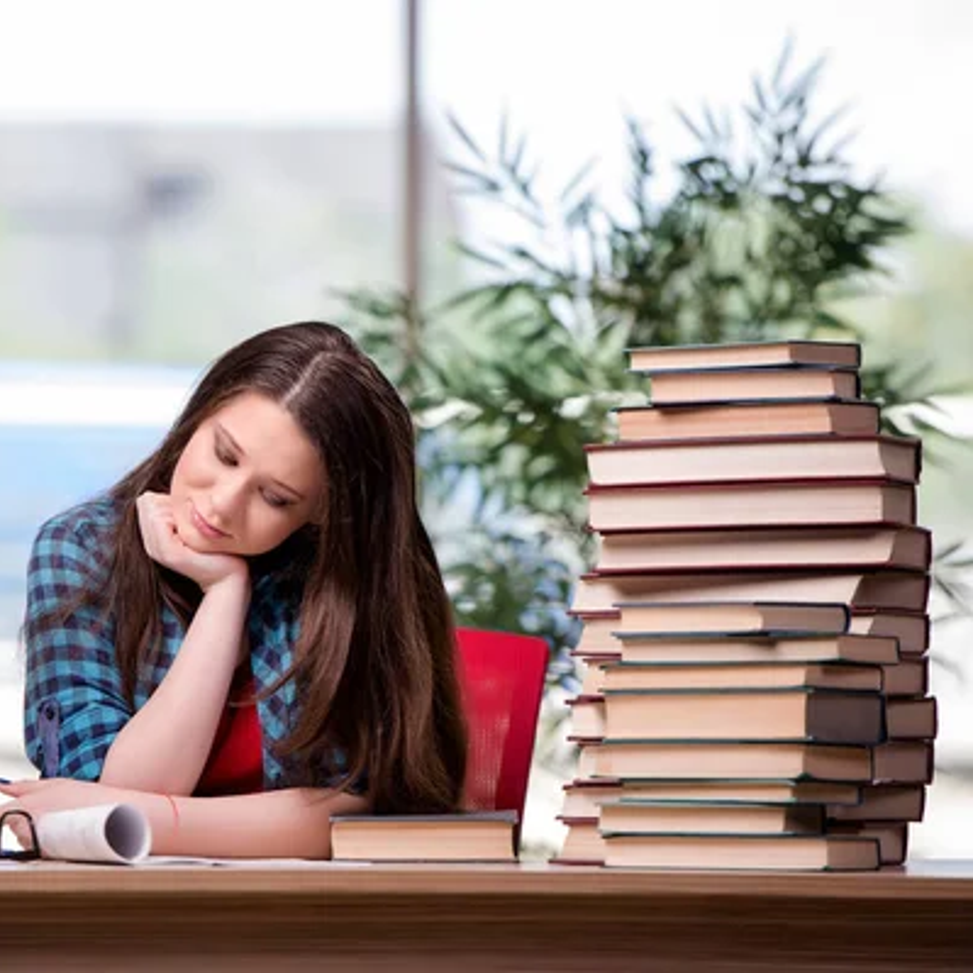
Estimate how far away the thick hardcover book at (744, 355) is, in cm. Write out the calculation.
Endpoints: (627, 358), (862, 355)
Actual size ≈ 21.6 cm
Apparent size = √((862 - 627)² + (358 - 355)²) = 235 px
Focal length ≈ 4240 px
Depth = focal length · actual size / apparent size = 4240 · 21.6 / 235 = 389.7 cm
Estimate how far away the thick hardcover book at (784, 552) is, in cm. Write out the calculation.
Endpoints: (596, 552), (931, 548)
Actual size ≈ 30.6 cm
Apparent size = √((931 - 596)² + (552 - 548)²) = 335 px
Depth = focal length · actual size / apparent size = 4240 · 30.6 / 335 = 387.3 cm
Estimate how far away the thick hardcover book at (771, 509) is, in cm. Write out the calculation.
Endpoints: (587, 509), (916, 501)
Actual size ≈ 30.0 cm
Apparent size = √((916 - 587)² + (509 - 501)²) = 329 px
Depth = focal length · actual size / apparent size = 4240 · 30.0 / 329 = 386.6 cm
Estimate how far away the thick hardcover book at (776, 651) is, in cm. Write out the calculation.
Endpoints: (621, 649), (899, 651)
Actual size ≈ 24.8 cm
Apparent size = √((899 - 621)² + (651 - 649)²) = 278 px
Depth = focal length · actual size / apparent size = 4240 · 24.8 / 278 = 378.2 cm
